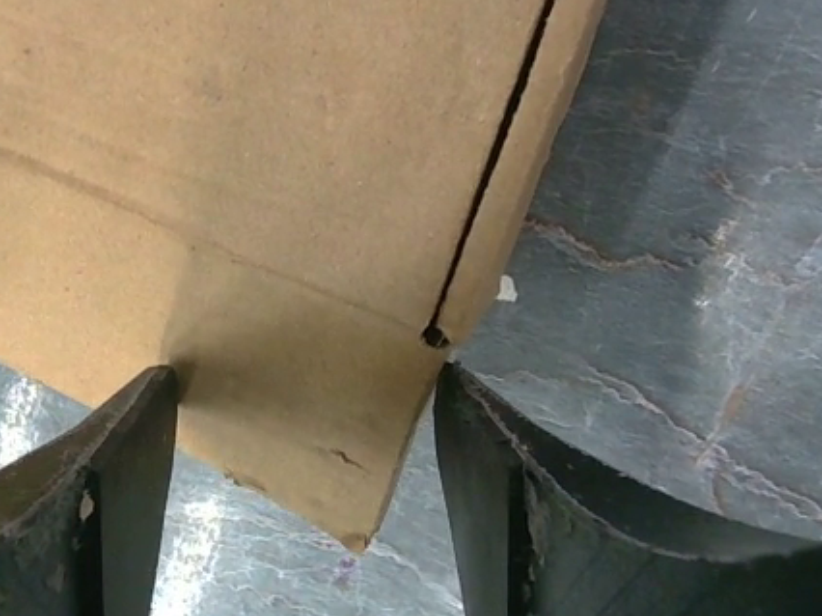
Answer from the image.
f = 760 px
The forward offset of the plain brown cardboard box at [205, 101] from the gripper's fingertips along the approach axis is 2.8 cm.
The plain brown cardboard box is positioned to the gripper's left.
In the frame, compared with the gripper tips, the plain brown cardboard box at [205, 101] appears higher.
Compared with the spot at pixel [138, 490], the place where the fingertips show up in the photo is higher.
